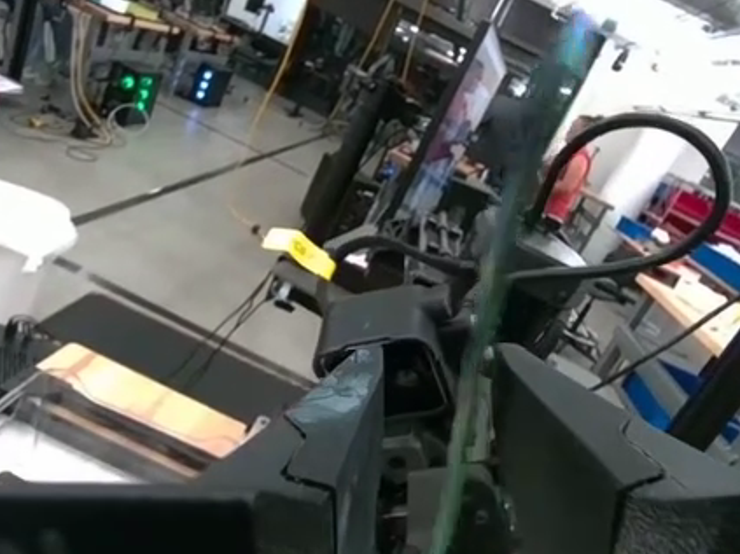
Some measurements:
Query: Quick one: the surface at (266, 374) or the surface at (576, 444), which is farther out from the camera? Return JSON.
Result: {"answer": "surface at (266, 374)"}
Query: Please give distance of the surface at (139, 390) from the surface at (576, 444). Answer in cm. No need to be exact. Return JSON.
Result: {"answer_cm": 86}
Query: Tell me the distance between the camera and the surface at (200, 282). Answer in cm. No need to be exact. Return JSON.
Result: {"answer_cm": 305}
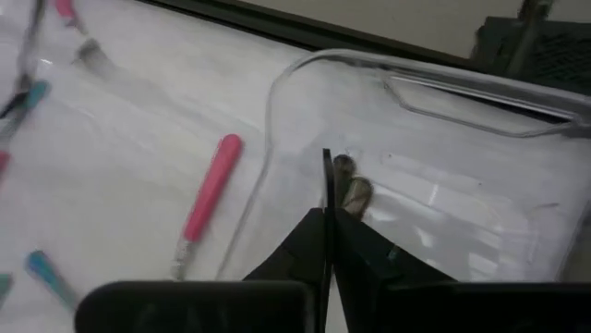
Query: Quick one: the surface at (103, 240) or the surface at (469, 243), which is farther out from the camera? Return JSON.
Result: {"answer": "surface at (103, 240)"}
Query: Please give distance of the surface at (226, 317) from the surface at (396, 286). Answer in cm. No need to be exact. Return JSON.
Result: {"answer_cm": 3}
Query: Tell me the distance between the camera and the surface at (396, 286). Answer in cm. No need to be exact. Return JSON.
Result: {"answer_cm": 6}
